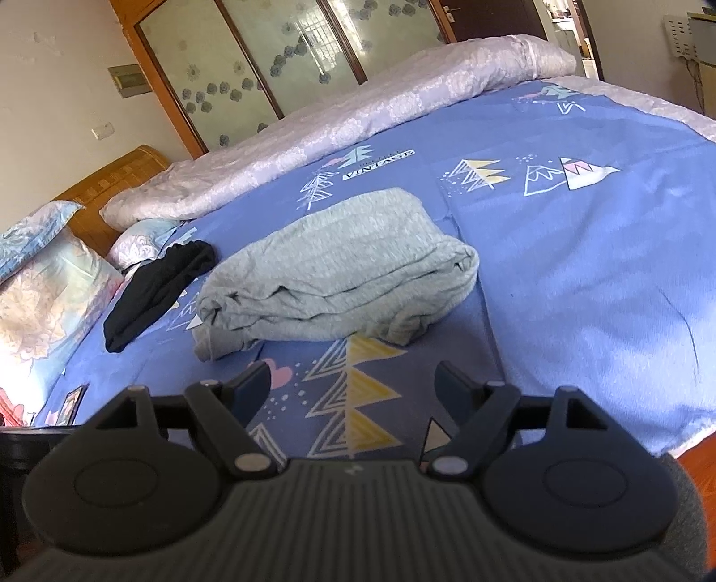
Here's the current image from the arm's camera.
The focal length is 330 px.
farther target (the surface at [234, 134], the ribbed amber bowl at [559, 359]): not in the image
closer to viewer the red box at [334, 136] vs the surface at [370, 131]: not visible
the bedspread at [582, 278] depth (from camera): 232 mm
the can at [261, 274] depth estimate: not in this picture
